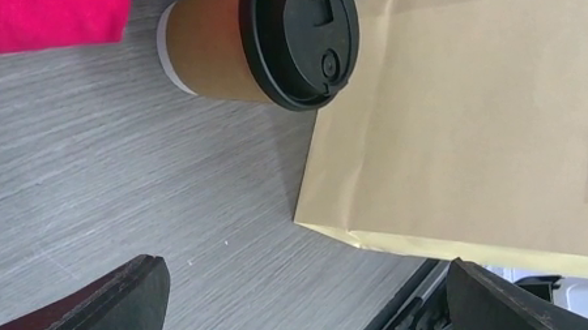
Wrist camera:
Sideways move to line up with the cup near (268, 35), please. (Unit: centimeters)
Left by 1.9cm
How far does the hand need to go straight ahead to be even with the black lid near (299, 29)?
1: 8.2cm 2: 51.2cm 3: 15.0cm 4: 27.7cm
3
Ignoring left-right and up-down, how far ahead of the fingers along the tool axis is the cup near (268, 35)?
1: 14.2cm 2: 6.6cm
1
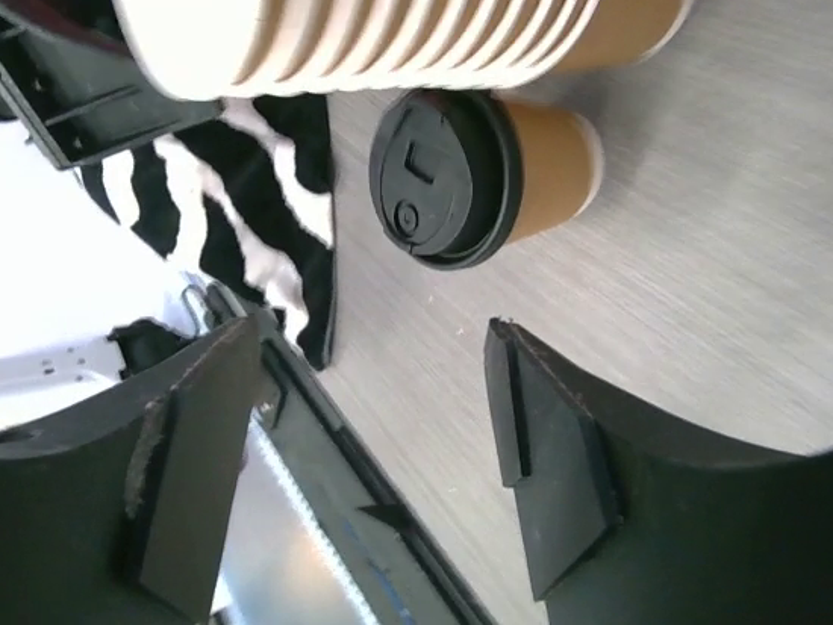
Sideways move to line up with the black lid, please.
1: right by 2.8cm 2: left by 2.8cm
1
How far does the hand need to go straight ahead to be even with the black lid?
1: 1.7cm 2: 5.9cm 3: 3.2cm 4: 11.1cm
4
